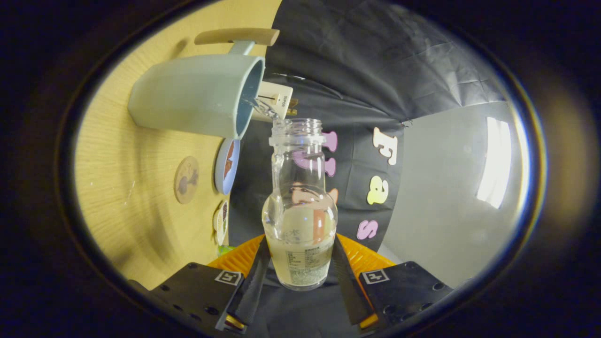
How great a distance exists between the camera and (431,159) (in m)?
1.148

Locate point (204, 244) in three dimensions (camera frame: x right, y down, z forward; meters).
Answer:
(-0.267, 0.214, 0.305)

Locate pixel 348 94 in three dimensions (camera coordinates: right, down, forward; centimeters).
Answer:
(33.5, -70.0, 98.6)

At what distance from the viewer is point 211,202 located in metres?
0.381

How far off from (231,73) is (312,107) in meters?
1.033

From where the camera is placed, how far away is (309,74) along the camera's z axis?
2.556 ft

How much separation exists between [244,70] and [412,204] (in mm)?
1761

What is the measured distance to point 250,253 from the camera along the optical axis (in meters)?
0.101

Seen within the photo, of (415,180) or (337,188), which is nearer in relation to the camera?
(337,188)

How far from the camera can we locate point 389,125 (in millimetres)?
1320

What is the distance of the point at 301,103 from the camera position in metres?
0.962

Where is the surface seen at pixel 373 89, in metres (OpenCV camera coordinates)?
(0.494, -0.704, 0.859)

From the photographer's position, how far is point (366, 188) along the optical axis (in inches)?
45.61

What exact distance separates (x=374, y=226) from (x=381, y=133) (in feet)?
3.282

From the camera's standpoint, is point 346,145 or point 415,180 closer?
point 346,145

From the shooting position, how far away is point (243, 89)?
153 mm

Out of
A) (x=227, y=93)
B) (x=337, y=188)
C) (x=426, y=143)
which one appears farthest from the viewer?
(x=426, y=143)

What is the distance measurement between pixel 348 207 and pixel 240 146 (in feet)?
2.856

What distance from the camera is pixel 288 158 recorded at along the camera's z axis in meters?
0.102

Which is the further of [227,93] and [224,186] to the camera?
[224,186]

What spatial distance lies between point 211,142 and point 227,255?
331 millimetres

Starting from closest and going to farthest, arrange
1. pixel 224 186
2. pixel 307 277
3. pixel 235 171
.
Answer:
1. pixel 307 277
2. pixel 224 186
3. pixel 235 171
